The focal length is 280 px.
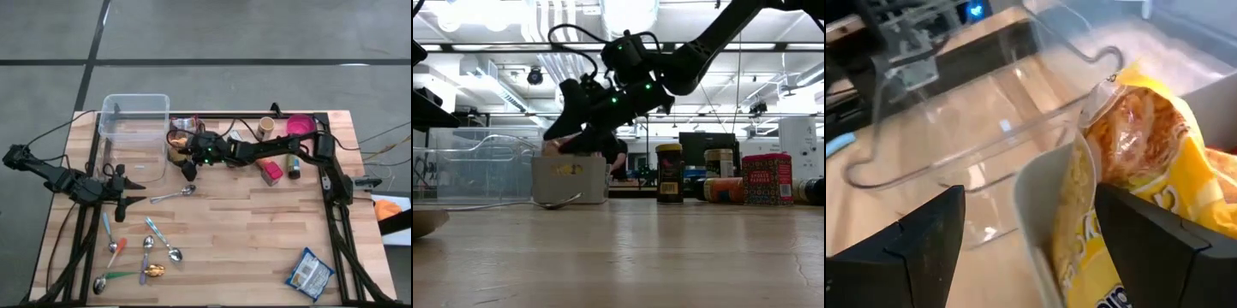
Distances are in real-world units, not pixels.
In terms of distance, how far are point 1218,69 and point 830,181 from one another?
434 millimetres

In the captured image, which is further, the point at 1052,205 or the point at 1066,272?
the point at 1052,205

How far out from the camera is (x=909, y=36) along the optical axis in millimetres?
334

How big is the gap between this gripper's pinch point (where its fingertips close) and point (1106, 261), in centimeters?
3.9

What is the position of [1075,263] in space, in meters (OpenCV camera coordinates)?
(0.020, 0.052, 0.132)

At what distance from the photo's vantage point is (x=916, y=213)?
0.076 meters

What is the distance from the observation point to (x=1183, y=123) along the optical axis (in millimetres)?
89

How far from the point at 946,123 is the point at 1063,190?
224mm

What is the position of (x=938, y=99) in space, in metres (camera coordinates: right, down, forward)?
(-0.124, -0.074, 0.362)

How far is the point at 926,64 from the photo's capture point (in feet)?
1.221

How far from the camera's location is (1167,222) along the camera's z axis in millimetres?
75

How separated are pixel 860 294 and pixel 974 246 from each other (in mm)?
183

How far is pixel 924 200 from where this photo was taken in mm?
257

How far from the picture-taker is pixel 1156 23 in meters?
0.356

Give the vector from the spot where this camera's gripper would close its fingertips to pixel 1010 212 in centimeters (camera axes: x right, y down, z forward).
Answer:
(-2.0, 3.1, 11.9)

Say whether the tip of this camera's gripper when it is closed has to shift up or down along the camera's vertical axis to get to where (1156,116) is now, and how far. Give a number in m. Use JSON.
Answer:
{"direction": "up", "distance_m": 0.030}

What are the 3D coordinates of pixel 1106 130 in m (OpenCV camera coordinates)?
(0.028, -0.009, 0.108)

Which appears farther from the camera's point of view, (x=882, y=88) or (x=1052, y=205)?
(x=882, y=88)

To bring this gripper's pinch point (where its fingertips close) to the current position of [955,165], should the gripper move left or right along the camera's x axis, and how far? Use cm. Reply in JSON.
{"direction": "left", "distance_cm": 8.0}

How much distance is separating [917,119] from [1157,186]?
1.037ft

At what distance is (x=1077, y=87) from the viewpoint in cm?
31.2

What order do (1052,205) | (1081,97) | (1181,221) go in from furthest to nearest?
(1081,97), (1052,205), (1181,221)

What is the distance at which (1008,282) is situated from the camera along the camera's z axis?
0.637 feet

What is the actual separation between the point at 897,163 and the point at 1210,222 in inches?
11.61

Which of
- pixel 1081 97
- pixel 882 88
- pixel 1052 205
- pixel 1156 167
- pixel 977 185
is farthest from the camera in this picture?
pixel 882 88

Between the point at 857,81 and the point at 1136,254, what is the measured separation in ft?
1.189
